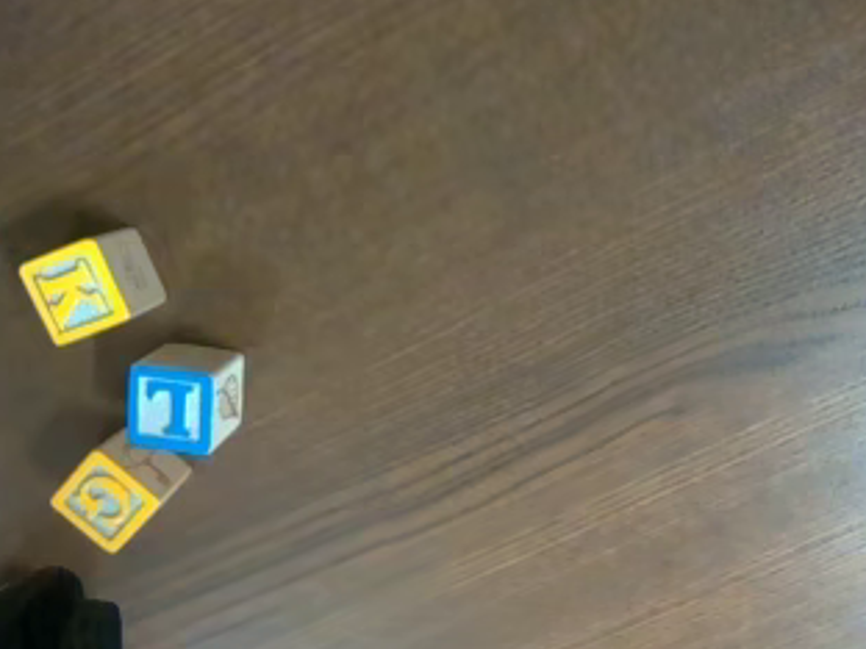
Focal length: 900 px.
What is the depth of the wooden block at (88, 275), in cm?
30.3
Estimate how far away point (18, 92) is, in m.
0.325
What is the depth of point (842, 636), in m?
0.358
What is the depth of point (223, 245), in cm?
33.4
